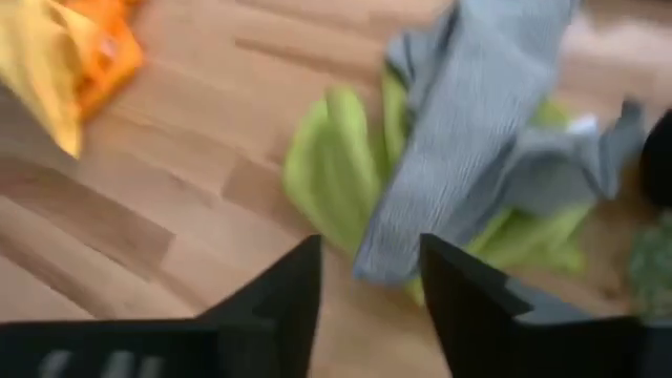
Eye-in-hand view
more distant: the point at column 16, row 237 or the point at column 566, row 102:
The point at column 16, row 237
the point at column 339, row 309 observed depth:
0.243 metres
measured depth of the point at column 20, row 249:
0.302 metres
the point at column 161, row 169 camera range:
0.298 metres
viewer distance to the point at column 13, row 234:
0.308 metres
the point at column 218, row 196 distance to camera:
0.281 metres
Euclidean distance the point at column 20, row 249 to the point at column 161, row 169:
0.147 metres
